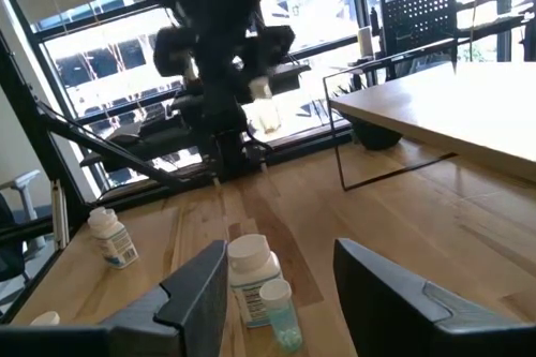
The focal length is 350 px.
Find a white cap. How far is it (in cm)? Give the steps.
Location: (276, 289)
Opposite edges: (262, 300), (290, 287)
Size in pixels = √((290 − 262)² + (300 − 287)²) = 31 px
Actual size ≈ 2.6 cm
Depth = focal length × actual size ÷ size in pixels = 350 × 2.6 ÷ 31 = 29.4 cm
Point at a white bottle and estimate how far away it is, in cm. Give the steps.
Location: (109, 232)
Opposite edges: (97, 208), (126, 266)
Size in pixels = √((126 − 97)² + (266 − 208)²) = 65 px
Actual size ≈ 9.6 cm
Depth = focal length × actual size ÷ size in pixels = 350 × 9.6 ÷ 65 = 51.7 cm
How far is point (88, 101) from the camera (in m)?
3.253
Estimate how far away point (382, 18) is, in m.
2.470
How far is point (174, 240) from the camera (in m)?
0.559
